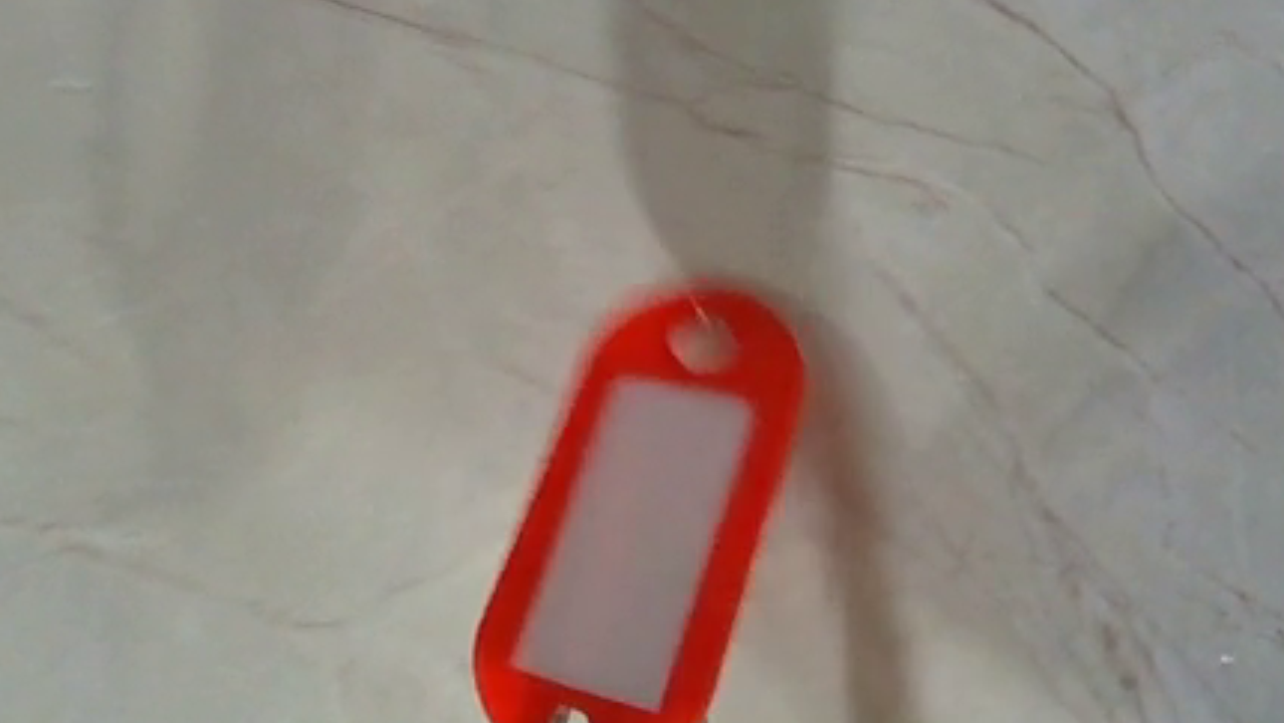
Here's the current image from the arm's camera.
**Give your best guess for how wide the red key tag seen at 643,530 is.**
Looks like 2.1 cm.

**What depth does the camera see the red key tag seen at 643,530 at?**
It's roughly 10.8 cm from the lens.

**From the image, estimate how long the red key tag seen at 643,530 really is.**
It comes to about 4.4 cm.

